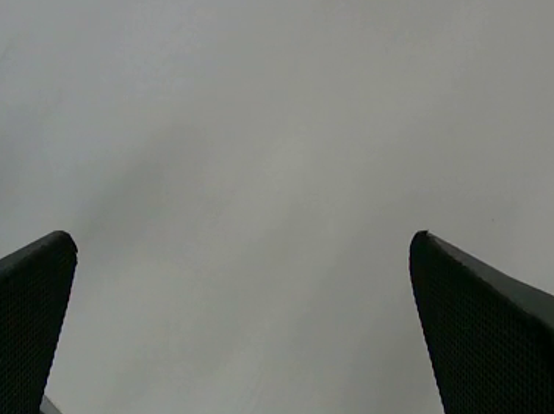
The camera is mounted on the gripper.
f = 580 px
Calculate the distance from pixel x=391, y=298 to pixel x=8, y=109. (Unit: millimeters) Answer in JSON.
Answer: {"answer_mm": 431}
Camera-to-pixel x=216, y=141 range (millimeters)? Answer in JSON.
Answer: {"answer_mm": 474}
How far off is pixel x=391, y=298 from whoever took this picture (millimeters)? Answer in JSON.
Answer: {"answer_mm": 381}
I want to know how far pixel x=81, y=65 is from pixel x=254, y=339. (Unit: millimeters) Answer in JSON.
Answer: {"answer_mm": 342}
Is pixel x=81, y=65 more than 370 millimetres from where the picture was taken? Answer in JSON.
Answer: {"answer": true}
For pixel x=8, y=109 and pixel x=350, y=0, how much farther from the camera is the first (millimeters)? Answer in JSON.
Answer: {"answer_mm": 76}
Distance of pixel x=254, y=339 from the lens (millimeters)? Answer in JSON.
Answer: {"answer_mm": 396}
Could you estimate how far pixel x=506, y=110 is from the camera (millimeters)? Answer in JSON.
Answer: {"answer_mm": 412}
